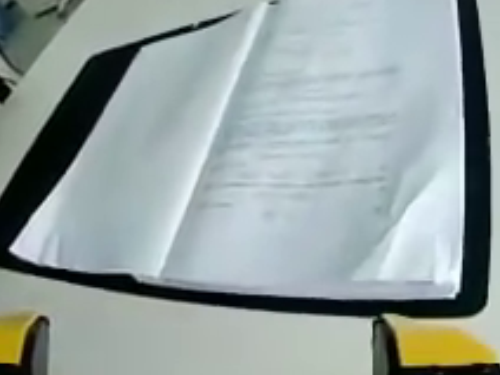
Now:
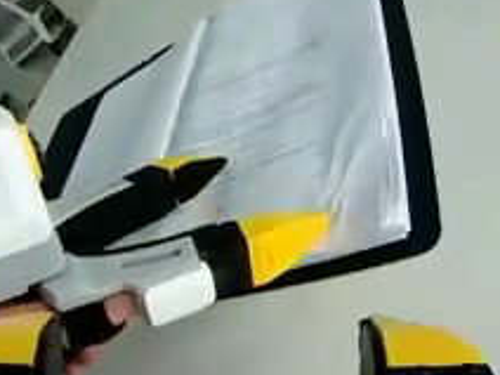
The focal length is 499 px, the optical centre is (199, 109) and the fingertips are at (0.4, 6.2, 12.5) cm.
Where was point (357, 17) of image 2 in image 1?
[438, 56]
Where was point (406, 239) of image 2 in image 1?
[454, 299]
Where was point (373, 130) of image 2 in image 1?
[440, 179]
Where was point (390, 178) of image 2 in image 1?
[449, 232]
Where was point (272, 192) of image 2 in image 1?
[327, 215]
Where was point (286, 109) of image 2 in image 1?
[353, 132]
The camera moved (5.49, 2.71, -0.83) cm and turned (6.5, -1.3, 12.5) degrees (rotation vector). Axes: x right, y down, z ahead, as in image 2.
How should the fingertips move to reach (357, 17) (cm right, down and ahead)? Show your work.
Same point in image 1: (438, 56)
Lens distortion: too large to triangulate
Estimated depth ~ 32.9 cm
Right of the camera ~ 10.9 cm
Down from the camera ~ -6.4 cm
From the fingertips = (right, down, depth) - fingertips = (10.9, -6.4, 32.9) - (0.4, 6.2, 12.5) = (10.5, -12.6, 20.4) cm
Between the fingers? no
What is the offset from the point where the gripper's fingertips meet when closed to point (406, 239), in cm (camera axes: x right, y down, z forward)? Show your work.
Same point in image 1: (454, 299)
Lens distortion: too large to triangulate
Estimated depth ~ 20.3 cm
Right of the camera ~ 9.2 cm
Down from the camera ~ 5.8 cm
From the fingertips = (right, down, depth) - fingertips = (9.2, 5.8, 20.3) - (0.4, 6.2, 12.5) = (8.8, -0.4, 7.8) cm
Between the fingers? no
